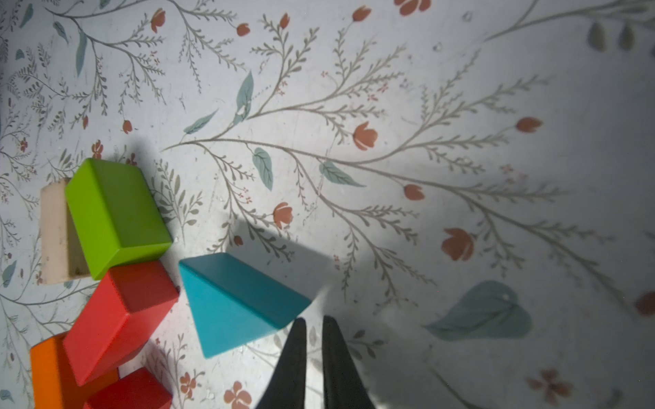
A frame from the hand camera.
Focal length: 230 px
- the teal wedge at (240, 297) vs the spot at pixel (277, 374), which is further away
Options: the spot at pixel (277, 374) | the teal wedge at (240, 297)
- the teal wedge at (240, 297)
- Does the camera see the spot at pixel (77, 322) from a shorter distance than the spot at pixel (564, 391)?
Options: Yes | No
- No
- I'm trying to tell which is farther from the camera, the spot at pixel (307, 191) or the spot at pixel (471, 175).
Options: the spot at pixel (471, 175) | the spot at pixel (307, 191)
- the spot at pixel (307, 191)
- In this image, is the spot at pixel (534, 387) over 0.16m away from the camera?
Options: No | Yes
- No
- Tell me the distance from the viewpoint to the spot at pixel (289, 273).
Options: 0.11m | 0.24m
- 0.11m
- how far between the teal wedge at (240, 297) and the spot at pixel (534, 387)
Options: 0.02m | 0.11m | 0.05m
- 0.11m
